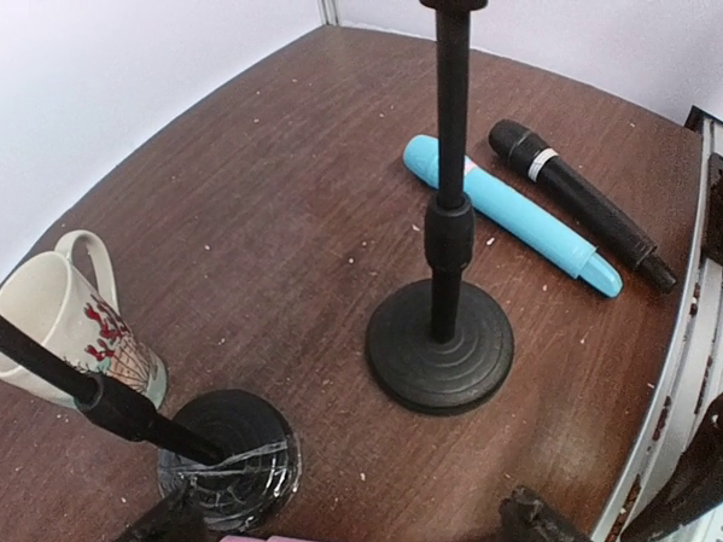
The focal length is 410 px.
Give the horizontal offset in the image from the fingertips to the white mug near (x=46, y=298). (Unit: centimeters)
22.7 centimeters left, approximately.
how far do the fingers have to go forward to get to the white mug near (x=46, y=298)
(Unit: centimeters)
15.9 centimeters or so.
